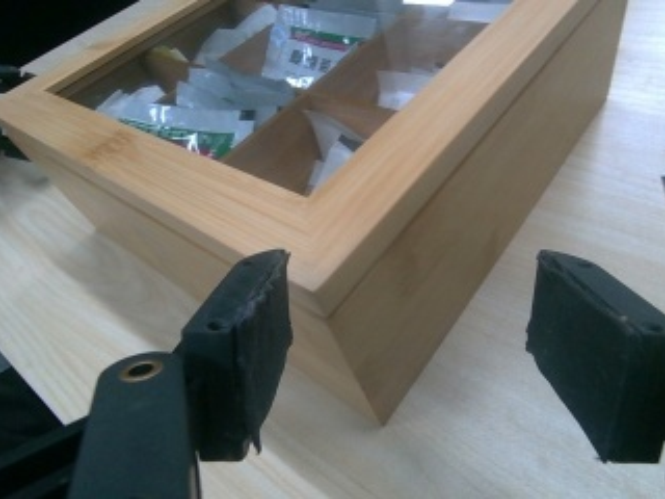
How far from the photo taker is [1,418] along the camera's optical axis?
0.323m

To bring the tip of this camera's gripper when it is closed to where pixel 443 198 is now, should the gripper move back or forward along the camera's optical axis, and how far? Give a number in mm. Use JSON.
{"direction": "forward", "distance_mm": 25}

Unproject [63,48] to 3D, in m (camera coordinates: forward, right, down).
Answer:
(0.554, -0.314, -0.235)

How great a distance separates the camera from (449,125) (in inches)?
5.16

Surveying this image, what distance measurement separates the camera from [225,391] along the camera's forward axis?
2.72 inches

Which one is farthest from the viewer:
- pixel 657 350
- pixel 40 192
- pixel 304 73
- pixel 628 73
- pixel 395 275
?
pixel 40 192

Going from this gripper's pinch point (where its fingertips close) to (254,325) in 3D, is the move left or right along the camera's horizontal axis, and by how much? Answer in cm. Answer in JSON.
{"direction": "left", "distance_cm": 3.0}

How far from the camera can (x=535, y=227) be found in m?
0.206

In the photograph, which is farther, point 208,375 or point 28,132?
point 28,132

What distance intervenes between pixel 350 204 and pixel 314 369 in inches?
2.86

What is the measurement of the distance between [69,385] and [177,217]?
136 millimetres

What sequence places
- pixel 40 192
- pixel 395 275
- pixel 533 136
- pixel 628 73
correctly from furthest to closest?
pixel 40 192, pixel 628 73, pixel 533 136, pixel 395 275

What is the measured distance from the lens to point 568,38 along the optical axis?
169 millimetres

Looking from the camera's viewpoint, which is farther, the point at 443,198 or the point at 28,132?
the point at 28,132

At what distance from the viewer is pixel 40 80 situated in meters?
0.238

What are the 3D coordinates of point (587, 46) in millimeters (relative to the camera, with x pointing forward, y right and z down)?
(189, 112, -89)

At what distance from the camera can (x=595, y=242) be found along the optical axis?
19.3cm

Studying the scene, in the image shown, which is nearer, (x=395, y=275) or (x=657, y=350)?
(x=657, y=350)

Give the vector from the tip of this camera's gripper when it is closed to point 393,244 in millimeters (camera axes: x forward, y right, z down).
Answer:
(12, -1, -8)

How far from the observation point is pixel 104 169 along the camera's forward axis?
16.3cm

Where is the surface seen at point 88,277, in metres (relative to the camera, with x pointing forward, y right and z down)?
(0.268, -0.138, 0.016)

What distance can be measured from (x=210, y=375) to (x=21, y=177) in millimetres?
378

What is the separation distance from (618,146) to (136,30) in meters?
0.269

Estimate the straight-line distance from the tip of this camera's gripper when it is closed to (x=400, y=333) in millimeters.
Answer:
43

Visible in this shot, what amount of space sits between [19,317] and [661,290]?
317 millimetres

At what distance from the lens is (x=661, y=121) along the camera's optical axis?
229 mm

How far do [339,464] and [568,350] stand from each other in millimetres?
109
